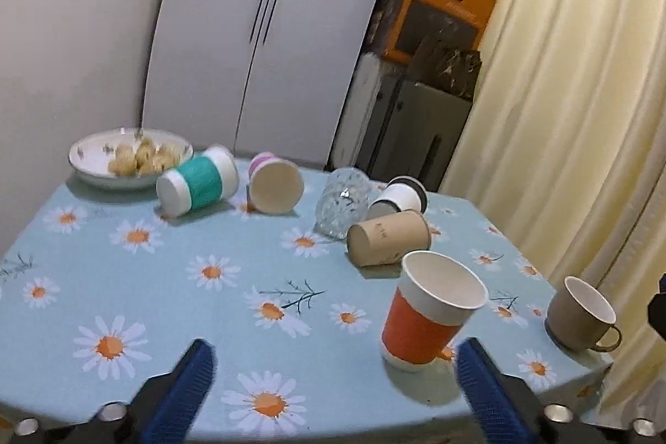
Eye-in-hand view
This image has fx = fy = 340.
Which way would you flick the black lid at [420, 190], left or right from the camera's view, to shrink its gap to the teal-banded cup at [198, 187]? left
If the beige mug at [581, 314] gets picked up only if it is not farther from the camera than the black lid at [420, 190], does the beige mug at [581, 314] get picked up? yes
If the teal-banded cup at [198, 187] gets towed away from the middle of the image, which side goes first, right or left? left
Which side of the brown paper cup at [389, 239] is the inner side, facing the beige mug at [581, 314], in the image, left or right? right
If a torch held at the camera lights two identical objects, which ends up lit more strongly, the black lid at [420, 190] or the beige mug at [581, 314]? the beige mug
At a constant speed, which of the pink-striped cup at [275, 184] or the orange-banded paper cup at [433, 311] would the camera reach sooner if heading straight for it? the orange-banded paper cup
